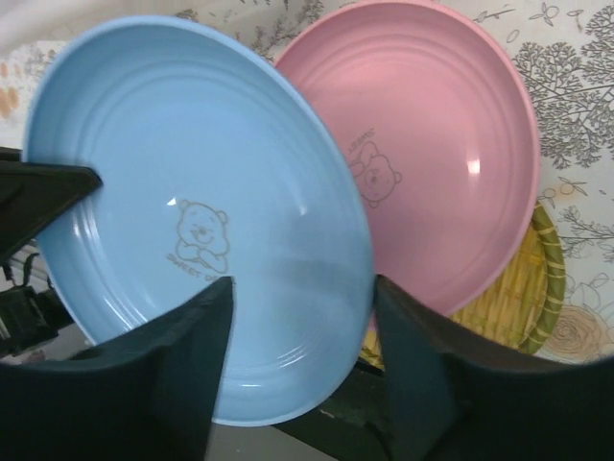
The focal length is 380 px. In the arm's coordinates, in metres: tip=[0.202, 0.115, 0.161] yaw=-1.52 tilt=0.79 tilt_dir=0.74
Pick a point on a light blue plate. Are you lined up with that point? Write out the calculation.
Light blue plate: at (226, 180)
Going straight down, the gripper lands at: (326, 269)
Gap right in the image ≈ -0.053 m
Gap up in the image ≈ 0.035 m
Image right, in the arm's axes = (cos(yaw), sin(yaw)) = (cos(-1.52), sin(-1.52)) = (0.051, -0.999)
Image up, in the arm's axes = (-sin(yaw), cos(yaw)) = (0.999, 0.051)
Move = gap right * image right + gap up * image up = -0.053 * (0.051, -0.999) + 0.035 * (0.999, 0.051) = (0.032, 0.055) m
Goal = tip + move = (0.202, 0.115) + (0.032, 0.055) = (0.234, 0.170) m
Distance to move = sqrt(0.032^2 + 0.055^2) = 0.064 m
Lined up (within 0.02 m)? 0.064 >= 0.02, so no
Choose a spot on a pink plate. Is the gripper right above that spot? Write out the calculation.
Pink plate: at (423, 103)
Going straight down, the gripper lands at: (326, 269)
Gap right in the image ≈ 0.004 m
Gap up in the image ≈ 0.072 m
Image right, in the arm's axes = (cos(yaw), sin(yaw)) = (cos(-1.52), sin(-1.52)) = (0.051, -0.999)
Image up, in the arm's axes = (-sin(yaw), cos(yaw)) = (0.999, 0.051)
Move = gap right * image right + gap up * image up = 0.004 * (0.051, -0.999) + 0.072 * (0.999, 0.051) = (0.072, 0.000) m
Goal = tip + move = (0.202, 0.115) + (0.072, 0.000) = (0.274, 0.115) m
Distance to move = sqrt(0.072^2 + 0.000^2) = 0.072 m
Lined up (within 0.02 m)? 0.072 >= 0.02, so no
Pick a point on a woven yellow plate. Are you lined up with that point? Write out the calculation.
Woven yellow plate: at (516, 312)
Going straight down, the gripper lands at: (326, 269)
Gap right in the image ≈ 0.071 m
Gap up in the image ≈ -0.055 m
Image right, in the arm's axes = (cos(yaw), sin(yaw)) = (cos(-1.52), sin(-1.52)) = (0.051, -0.999)
Image up, in the arm's axes = (-sin(yaw), cos(yaw)) = (0.999, 0.051)
Move = gap right * image right + gap up * image up = 0.071 * (0.051, -0.999) + (-0.055) * (0.999, 0.051) = (-0.051, -0.074) m
Goal = tip + move = (0.202, 0.115) + (-0.051, -0.074) = (0.151, 0.041) m
Distance to move = sqrt((-0.051)^2 + (-0.074)^2) = 0.090 m
Lined up (within 0.02 m)? 0.090 >= 0.02, so no
